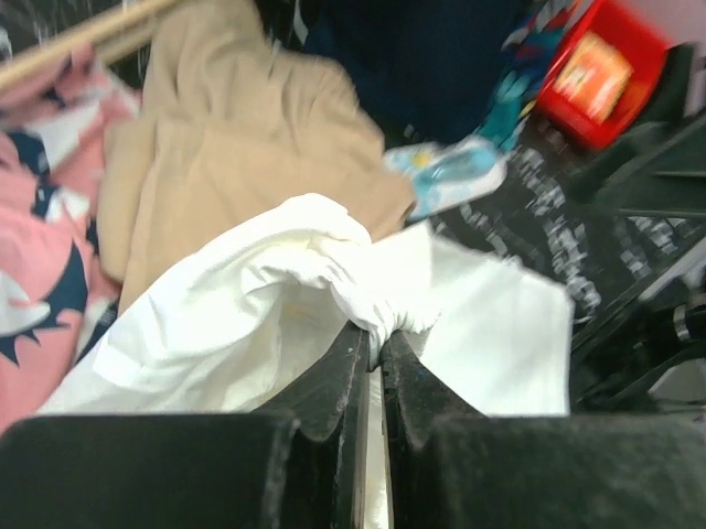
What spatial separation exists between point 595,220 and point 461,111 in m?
0.220

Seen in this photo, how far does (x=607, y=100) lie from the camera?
1.945 feet

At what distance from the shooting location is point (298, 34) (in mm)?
529

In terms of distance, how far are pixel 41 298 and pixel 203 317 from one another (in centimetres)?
25.8

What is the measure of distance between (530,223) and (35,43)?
0.523 metres

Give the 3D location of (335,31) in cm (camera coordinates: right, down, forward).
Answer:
(-1.8, -25.8, 53.0)

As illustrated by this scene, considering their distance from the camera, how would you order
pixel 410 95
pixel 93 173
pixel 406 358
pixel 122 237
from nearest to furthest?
pixel 406 358 < pixel 122 237 < pixel 93 173 < pixel 410 95

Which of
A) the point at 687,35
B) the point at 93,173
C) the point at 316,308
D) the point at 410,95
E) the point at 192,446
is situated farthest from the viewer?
the point at 687,35

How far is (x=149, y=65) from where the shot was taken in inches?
17.34

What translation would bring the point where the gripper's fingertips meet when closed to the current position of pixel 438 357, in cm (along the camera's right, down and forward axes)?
(7.3, 6.8, 29.1)

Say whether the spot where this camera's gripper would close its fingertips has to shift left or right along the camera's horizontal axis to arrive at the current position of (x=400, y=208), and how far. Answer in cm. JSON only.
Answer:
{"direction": "right", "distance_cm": 3.9}

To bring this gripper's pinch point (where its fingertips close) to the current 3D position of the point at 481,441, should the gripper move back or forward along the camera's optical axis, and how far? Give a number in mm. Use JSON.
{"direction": "back", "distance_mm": 117}

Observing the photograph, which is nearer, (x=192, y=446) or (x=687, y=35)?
(x=192, y=446)

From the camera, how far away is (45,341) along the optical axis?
1.096ft

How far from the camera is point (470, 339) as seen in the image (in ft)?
1.507

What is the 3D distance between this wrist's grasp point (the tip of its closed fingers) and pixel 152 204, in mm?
279

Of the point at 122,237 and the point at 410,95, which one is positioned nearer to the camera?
the point at 122,237

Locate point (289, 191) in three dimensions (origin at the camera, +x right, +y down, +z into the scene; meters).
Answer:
(-0.055, -0.065, 0.426)

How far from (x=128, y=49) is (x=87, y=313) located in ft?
0.834

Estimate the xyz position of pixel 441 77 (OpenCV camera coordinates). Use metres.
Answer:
(0.090, -0.189, 0.478)

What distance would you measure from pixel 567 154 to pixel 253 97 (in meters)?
0.391

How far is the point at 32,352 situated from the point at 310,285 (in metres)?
0.288

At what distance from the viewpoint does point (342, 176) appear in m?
0.455

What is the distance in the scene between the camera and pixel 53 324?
1.103ft

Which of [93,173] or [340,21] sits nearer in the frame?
[93,173]

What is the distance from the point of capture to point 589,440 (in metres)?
0.031

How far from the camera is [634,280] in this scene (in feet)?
1.800
